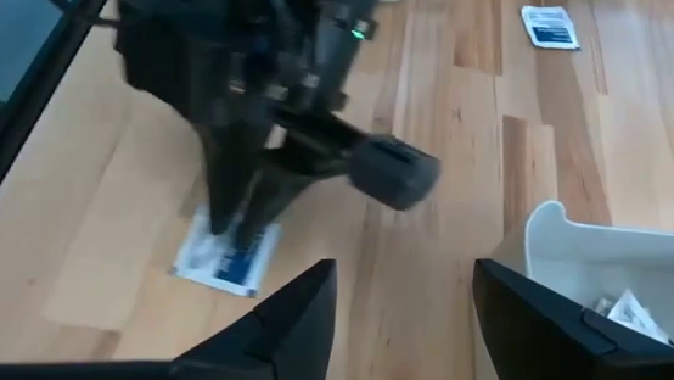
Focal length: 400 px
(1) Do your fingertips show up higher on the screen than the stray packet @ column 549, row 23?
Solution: No.
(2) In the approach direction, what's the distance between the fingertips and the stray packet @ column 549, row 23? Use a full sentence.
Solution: Along the gripper's pointing direction, the stray packet @ column 549, row 23 lies ahead of the fingertips by 0.314 m.
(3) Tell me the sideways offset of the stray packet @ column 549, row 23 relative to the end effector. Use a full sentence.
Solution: Laterally, the stray packet @ column 549, row 23 lies away from the gripper tips by 0.155 m to the right.
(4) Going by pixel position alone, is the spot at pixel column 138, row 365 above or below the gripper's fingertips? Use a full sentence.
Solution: The spot at pixel column 138, row 365 appears below the gripper's fingertips in the photo.
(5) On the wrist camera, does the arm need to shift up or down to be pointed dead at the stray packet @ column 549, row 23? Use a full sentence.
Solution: In my own camera frame, to point at the stray packet @ column 549, row 23 I have to go up.
